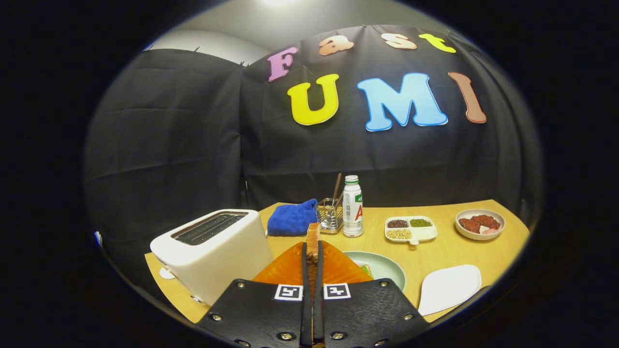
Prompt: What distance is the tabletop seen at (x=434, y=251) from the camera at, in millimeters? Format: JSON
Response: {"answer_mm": 269}

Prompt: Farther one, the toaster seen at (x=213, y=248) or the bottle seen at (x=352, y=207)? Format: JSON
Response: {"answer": "bottle"}

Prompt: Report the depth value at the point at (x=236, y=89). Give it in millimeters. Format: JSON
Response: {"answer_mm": 925}

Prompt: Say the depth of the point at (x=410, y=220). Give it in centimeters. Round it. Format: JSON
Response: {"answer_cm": 45}

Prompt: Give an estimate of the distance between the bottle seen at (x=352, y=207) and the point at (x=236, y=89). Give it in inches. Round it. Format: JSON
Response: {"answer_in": 49}

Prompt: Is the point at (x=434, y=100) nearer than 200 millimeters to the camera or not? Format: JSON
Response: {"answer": false}

